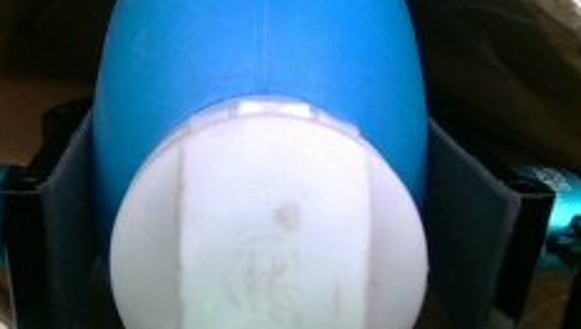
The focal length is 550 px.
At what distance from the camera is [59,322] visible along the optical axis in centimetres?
7.6

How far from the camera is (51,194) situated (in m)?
0.071

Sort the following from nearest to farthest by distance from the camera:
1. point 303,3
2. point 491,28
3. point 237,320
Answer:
1. point 237,320
2. point 303,3
3. point 491,28

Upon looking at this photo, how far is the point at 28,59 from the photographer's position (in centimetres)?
18.7

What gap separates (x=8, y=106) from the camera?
0.472 feet

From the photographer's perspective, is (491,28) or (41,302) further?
(491,28)

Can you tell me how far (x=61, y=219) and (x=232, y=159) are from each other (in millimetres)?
31

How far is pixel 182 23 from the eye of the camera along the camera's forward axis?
0.258 ft

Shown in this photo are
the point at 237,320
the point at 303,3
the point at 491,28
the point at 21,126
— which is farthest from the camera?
the point at 21,126

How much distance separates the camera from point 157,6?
0.082 m

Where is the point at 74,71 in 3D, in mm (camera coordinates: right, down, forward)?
(-91, -39, 218)

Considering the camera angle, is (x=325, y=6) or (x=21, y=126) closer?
(x=325, y=6)

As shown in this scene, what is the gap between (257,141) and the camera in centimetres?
6.1

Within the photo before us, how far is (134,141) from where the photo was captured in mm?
78

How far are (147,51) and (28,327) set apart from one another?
0.144ft

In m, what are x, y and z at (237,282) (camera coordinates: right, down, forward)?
(-0.006, 0.012, 0.058)

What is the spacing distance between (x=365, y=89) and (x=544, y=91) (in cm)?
4.7

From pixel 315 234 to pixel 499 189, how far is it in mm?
33

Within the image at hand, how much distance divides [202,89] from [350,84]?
2.1 cm

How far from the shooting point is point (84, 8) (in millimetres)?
224

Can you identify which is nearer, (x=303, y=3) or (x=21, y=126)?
(x=303, y=3)

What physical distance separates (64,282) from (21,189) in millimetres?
16

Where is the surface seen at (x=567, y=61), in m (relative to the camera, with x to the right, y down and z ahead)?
(0.043, -0.017, 0.093)
